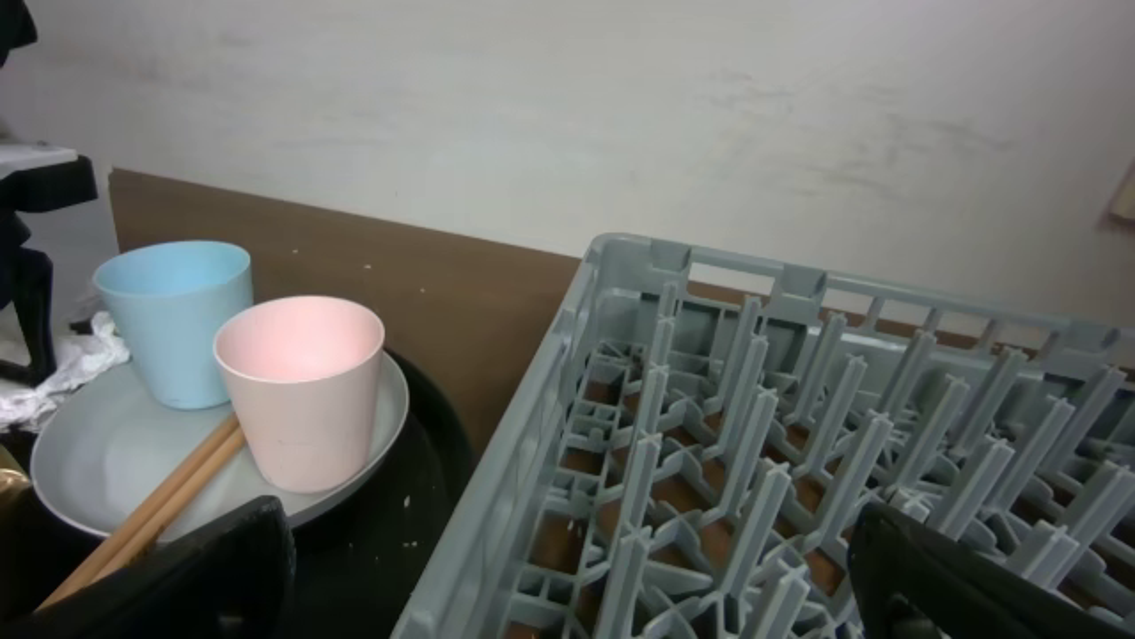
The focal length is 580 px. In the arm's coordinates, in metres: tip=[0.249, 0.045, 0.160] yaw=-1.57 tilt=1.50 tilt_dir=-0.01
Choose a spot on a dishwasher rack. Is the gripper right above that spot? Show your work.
Dishwasher rack: pixel (745, 426)
Going straight down, the gripper lands: below the picture
Gap right in the picture ≈ 0.102 m
Gap up in the picture ≈ 0.162 m
Picture right, in the arm's axes = (cos(yaw), sin(yaw)) = (cos(-1.57), sin(-1.57)) = (0.001, -1.000)
Picture up, in the arm's axes = (-sin(yaw), cos(yaw)) = (1.000, 0.001)
Move = gap right · picture right + gap up · picture up = 0.102 · (0.001, -1.000) + 0.162 · (1.000, 0.001) = (0.162, -0.102) m
New position = tip + move = (0.249, 0.045) + (0.162, -0.102) = (0.411, -0.057) m
Distance to move = √(0.162² + (-0.102)²) = 0.191 m
Lined up (within 0.02 m)? 0.191 ≥ 0.02, so no
